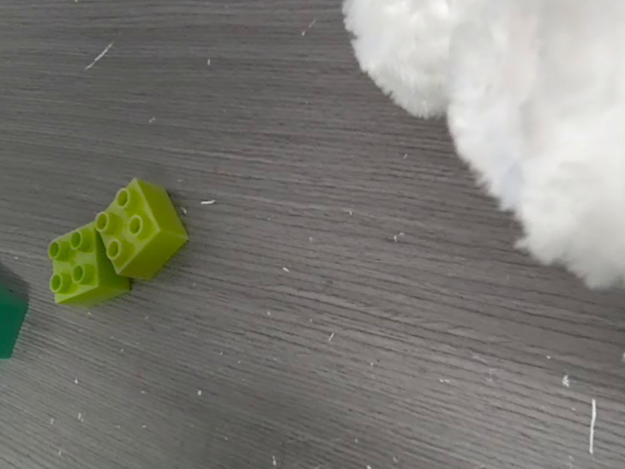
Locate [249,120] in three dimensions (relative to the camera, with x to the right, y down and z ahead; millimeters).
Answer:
(-28, -49, 286)

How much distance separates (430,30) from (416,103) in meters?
0.026

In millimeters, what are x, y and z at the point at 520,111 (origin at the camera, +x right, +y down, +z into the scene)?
(30, -16, 81)

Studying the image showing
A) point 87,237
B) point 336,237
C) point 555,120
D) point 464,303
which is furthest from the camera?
point 87,237

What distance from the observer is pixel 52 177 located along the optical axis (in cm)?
36.2

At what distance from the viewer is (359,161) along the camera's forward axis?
248 millimetres

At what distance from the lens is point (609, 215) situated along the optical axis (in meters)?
0.073

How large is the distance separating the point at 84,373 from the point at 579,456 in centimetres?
25.0

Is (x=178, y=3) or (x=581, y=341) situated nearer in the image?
(x=581, y=341)

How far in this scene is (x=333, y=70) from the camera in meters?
0.264

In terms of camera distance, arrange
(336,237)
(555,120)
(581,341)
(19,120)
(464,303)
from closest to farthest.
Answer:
1. (555,120)
2. (581,341)
3. (464,303)
4. (336,237)
5. (19,120)

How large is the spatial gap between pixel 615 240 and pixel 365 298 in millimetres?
162

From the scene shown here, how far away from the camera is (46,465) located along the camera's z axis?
32.3cm

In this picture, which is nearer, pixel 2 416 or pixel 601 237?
pixel 601 237

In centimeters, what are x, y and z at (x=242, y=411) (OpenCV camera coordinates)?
(-3.0, 7.4, 25.8)

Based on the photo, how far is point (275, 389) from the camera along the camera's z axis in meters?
0.251

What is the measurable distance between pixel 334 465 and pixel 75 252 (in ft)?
0.539

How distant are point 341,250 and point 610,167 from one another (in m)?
0.178

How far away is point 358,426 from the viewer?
22.6cm

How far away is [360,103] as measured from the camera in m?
0.253

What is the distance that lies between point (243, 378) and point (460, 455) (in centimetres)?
10.4

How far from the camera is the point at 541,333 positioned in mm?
192

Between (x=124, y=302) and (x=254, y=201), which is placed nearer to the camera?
(x=254, y=201)
